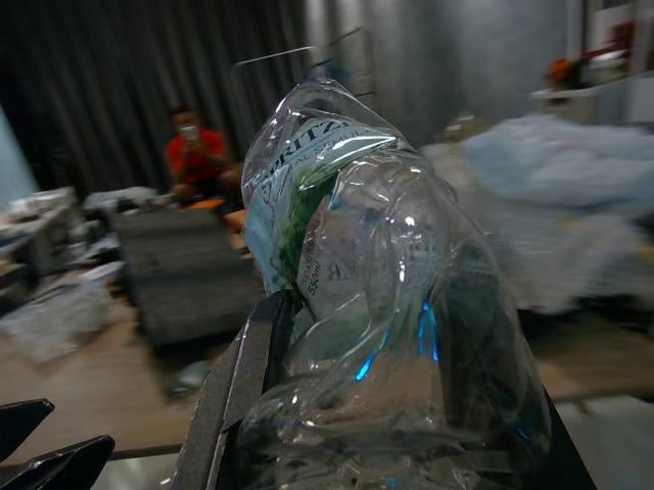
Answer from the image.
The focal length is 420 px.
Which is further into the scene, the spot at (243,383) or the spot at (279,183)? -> the spot at (279,183)
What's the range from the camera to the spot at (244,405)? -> about 6.5 centimeters
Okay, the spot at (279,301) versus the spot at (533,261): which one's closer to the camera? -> the spot at (279,301)
